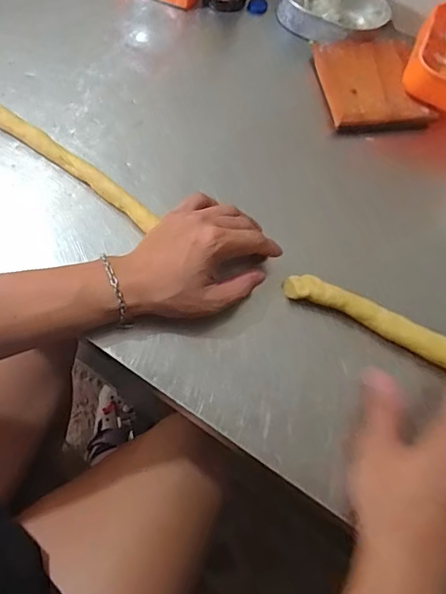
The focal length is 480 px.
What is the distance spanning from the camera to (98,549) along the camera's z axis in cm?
58.8

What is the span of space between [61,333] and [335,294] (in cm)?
26.0

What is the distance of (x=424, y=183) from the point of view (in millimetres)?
734

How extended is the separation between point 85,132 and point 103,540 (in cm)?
47.0

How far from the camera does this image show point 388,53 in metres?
0.650

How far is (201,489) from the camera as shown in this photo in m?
0.639

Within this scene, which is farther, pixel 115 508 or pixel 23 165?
pixel 115 508

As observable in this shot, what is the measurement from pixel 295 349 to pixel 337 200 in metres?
0.362

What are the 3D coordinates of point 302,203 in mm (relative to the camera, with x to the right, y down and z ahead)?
(114, -153, 781)

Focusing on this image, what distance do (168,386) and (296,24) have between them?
511mm

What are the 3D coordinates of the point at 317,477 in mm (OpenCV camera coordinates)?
(67, 138, 460)

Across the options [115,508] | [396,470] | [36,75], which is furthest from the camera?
[115,508]

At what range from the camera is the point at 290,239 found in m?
0.818

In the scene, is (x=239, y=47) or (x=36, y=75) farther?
(x=239, y=47)

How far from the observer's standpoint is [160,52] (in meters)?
0.613

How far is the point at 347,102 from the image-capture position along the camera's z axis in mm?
614

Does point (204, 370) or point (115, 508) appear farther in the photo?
point (115, 508)

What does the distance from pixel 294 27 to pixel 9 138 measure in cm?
41.8

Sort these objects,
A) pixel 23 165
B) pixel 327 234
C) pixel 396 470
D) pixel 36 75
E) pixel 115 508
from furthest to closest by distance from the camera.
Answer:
pixel 327 234
pixel 115 508
pixel 36 75
pixel 23 165
pixel 396 470

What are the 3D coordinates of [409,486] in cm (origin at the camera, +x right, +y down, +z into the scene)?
(12.7, 13.1, 43.6)

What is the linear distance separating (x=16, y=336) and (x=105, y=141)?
25.8cm

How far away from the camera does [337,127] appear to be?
23.65 inches

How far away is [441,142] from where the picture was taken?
0.689m
